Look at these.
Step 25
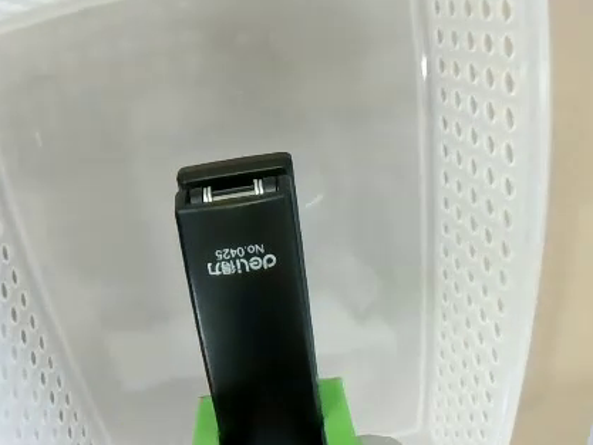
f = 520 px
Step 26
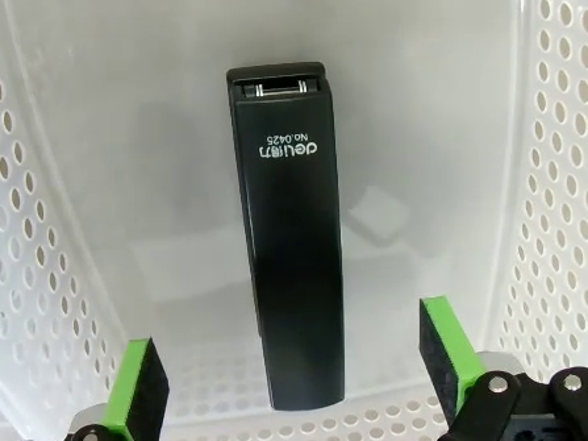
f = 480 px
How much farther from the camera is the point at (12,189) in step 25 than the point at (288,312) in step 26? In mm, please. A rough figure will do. 51
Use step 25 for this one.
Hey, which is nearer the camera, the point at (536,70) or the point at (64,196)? point at (536,70)
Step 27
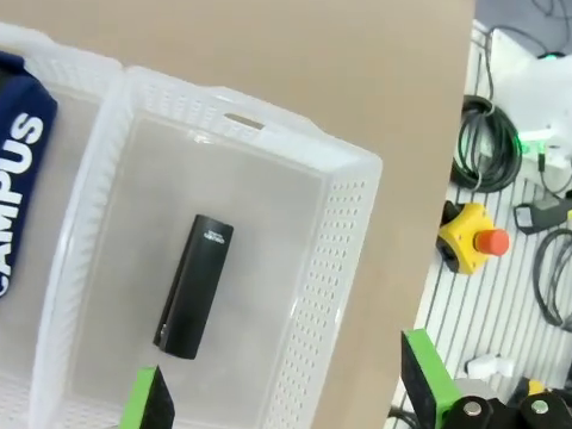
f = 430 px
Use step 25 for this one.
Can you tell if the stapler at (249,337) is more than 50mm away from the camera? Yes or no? Yes
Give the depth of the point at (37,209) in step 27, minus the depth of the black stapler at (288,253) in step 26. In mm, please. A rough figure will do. 185
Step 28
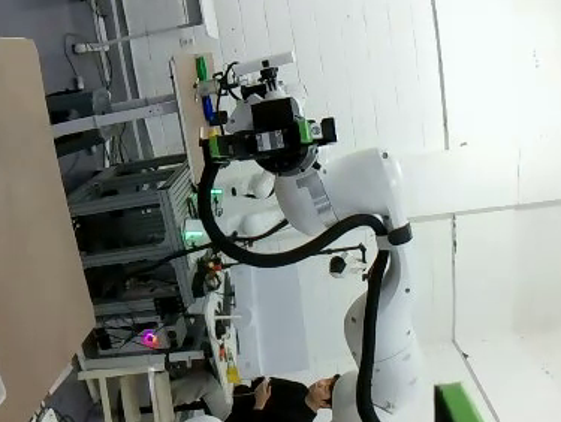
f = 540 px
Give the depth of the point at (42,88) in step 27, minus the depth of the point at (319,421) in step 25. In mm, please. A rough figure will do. 153
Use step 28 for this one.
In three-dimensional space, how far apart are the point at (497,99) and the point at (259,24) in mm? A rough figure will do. 1766
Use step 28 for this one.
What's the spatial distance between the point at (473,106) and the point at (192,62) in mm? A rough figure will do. 2128
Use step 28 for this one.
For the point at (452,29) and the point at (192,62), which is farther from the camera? point at (452,29)
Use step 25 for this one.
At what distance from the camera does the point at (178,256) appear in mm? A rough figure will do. 222
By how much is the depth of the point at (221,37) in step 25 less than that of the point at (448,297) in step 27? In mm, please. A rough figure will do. 425
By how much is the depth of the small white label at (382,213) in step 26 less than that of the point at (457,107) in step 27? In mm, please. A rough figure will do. 275
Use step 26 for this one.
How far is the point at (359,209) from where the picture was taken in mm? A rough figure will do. 190
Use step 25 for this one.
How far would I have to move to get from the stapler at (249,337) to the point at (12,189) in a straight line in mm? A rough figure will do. 143
